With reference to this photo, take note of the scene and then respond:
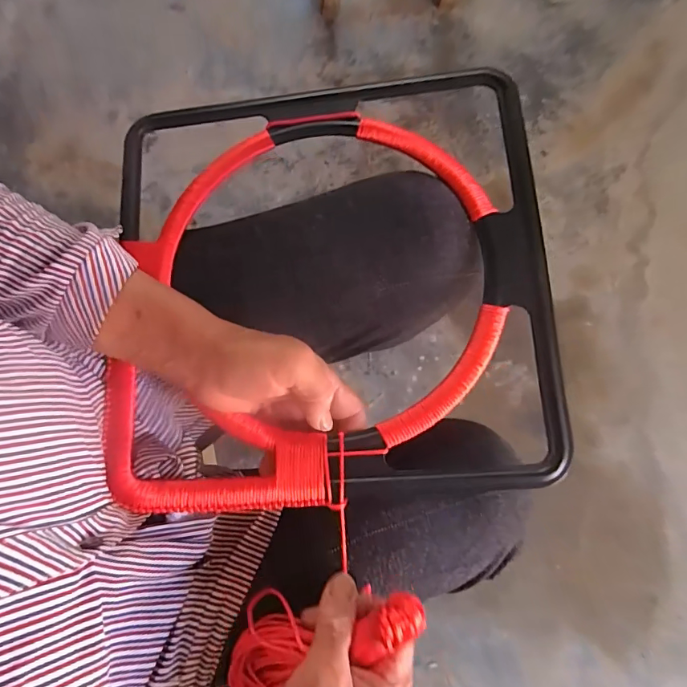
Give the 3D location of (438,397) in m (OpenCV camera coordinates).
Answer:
(0.065, 0.039, 0.329)

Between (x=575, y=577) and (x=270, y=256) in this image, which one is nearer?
(x=270, y=256)

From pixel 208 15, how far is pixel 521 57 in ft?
2.132

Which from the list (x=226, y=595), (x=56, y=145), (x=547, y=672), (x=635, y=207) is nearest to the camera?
(x=226, y=595)

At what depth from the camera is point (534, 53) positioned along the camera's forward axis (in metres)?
0.984

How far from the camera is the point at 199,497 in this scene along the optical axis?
0.312 m

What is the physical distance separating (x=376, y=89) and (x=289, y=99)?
2.89 inches

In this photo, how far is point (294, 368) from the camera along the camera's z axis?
27.9cm

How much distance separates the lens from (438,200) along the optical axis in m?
0.347

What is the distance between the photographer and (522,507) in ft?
1.341

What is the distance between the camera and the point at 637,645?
0.736m

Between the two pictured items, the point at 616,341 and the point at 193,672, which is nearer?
the point at 193,672

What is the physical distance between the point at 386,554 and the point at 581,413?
59.4 centimetres

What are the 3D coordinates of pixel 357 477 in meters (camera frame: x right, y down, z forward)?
(0.008, 0.094, 0.319)

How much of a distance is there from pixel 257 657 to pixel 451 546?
16.8cm

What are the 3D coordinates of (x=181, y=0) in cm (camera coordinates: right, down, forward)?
(-34.0, -71.3, 92.6)

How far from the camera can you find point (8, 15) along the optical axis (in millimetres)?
856

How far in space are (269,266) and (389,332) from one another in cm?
11.7

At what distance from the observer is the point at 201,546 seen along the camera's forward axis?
317 millimetres

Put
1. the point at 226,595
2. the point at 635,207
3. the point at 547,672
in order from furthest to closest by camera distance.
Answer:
1. the point at 635,207
2. the point at 547,672
3. the point at 226,595

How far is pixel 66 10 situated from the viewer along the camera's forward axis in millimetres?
920

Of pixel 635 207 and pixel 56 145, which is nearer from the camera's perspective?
pixel 56 145

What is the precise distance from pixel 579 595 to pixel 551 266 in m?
0.551
